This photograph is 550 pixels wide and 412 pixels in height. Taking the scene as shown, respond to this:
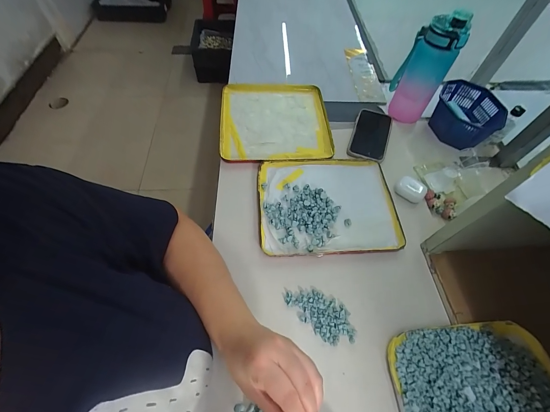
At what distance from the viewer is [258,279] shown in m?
0.414

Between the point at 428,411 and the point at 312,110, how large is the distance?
589mm

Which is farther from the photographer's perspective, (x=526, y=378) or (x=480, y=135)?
(x=480, y=135)

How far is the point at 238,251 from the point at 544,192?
375 millimetres

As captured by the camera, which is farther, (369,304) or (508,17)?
(508,17)

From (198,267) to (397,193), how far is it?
0.395 metres

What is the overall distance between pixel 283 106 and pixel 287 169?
0.217 meters

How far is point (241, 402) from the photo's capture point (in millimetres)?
329

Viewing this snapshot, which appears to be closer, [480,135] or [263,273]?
[263,273]

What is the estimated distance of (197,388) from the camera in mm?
273

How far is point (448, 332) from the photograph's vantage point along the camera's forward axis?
364 mm

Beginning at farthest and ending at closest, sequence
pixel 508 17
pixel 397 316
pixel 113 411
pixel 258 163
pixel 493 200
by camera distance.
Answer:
pixel 508 17, pixel 258 163, pixel 397 316, pixel 493 200, pixel 113 411

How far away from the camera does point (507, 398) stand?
0.324 m

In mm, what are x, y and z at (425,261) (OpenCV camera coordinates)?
(254, 93, 439)

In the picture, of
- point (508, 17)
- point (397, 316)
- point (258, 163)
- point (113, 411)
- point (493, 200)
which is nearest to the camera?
point (113, 411)

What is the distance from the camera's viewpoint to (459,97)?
64.5 cm

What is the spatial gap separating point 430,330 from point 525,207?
0.696 ft

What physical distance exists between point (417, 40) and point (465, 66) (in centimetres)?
31.1

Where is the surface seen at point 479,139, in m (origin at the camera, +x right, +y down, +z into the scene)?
(0.439, -0.143, 0.559)

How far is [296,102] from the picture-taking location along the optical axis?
65.8cm

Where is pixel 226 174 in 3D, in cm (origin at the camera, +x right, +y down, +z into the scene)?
(-9.8, -6.5, 52.9)

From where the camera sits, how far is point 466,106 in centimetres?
64.9

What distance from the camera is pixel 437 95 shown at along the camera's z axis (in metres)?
0.602
